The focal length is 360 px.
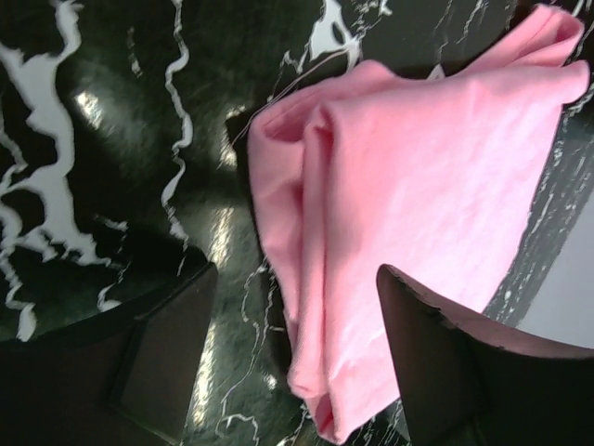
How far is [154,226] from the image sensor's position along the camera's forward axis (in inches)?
4.97

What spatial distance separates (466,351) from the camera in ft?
0.235

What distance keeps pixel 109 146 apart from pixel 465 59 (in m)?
0.188

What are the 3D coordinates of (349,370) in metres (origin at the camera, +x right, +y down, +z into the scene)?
(0.028, 0.079, 0.199)

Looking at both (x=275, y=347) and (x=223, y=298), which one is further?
(x=275, y=347)

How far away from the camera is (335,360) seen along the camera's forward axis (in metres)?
0.188

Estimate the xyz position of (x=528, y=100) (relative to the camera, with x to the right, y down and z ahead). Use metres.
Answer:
(0.129, -0.070, 0.200)

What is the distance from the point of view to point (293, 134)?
0.136 m

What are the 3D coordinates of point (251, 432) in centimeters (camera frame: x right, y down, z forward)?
(-2.9, 13.1, 22.8)

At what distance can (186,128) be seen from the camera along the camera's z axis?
11.9 cm

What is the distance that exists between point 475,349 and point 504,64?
0.693 ft

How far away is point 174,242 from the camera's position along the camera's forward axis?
0.134 meters

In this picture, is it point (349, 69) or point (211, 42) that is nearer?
point (211, 42)

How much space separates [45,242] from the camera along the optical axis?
10.6 cm

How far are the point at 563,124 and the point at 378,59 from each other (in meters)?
0.288

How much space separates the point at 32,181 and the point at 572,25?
306mm

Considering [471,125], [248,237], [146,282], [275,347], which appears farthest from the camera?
[275,347]

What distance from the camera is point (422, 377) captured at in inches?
3.83

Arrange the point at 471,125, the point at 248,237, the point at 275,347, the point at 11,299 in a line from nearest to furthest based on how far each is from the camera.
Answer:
1. the point at 11,299
2. the point at 248,237
3. the point at 471,125
4. the point at 275,347

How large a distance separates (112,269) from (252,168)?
0.061m

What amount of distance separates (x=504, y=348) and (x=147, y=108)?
11.0 cm

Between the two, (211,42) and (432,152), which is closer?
(211,42)

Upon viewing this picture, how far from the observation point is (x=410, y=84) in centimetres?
15.9
